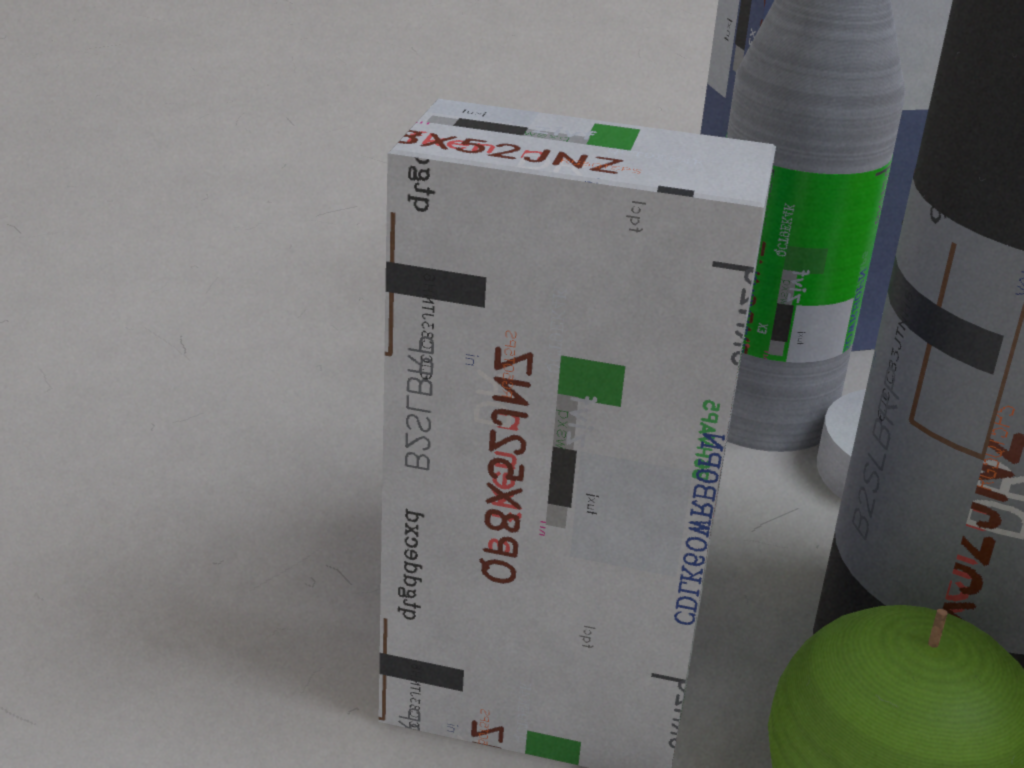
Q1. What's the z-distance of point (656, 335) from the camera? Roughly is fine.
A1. 311 millimeters

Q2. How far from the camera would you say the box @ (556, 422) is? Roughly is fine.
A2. 328 millimeters

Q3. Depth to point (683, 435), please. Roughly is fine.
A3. 322 millimeters

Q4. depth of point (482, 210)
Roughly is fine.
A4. 306 millimeters

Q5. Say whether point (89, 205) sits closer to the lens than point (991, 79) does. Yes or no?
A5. No

